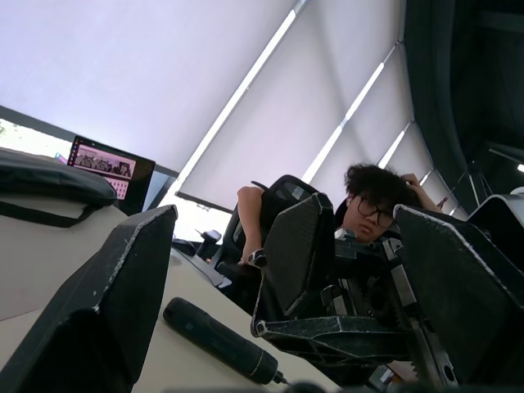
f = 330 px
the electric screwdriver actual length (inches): 8
